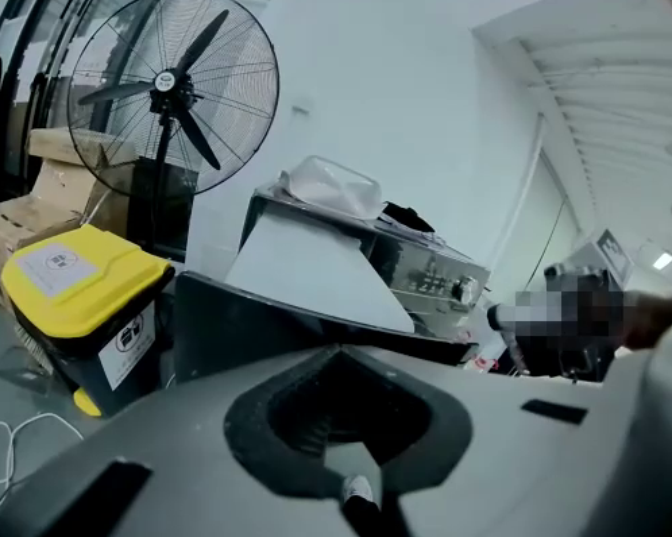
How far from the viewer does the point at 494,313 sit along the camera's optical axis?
15.6 centimetres

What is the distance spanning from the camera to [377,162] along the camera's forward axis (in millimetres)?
987

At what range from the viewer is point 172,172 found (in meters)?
1.015

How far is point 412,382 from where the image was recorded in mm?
69

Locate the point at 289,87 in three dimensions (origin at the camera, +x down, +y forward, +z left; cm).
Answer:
(-84.3, 72.1, 22.5)

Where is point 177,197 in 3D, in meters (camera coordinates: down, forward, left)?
(-0.441, 1.100, 1.058)

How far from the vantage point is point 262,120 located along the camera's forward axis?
60.2cm

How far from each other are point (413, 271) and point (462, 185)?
1.211 m

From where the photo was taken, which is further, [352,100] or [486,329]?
[486,329]

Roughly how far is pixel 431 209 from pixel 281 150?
3.146 ft

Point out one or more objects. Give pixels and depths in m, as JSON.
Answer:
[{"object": "large black pedestal fan", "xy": [176, 97], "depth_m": 0.420}]

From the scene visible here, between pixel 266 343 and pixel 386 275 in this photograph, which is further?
pixel 386 275

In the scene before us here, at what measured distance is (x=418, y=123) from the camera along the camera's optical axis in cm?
92.8

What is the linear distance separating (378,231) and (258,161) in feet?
2.680

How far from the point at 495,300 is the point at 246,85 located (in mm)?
2867

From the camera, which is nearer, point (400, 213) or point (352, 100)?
point (400, 213)

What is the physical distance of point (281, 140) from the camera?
83.2 centimetres

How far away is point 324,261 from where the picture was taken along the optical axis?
0.233m
